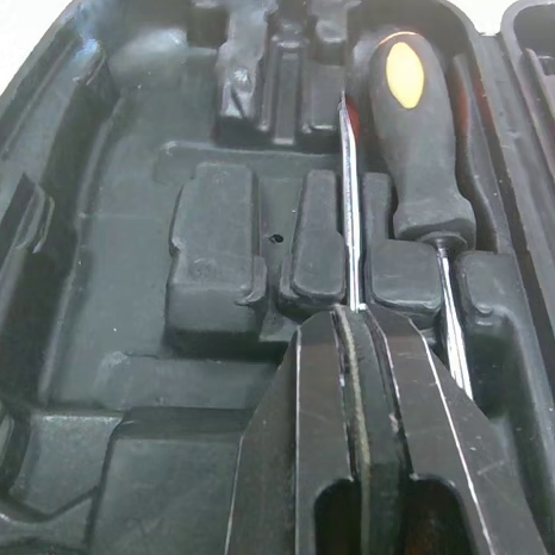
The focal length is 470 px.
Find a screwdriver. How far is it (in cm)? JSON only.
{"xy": [407, 83], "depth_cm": 14.7}
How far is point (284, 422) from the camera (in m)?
0.065
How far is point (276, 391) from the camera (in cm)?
7.2
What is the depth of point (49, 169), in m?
0.125
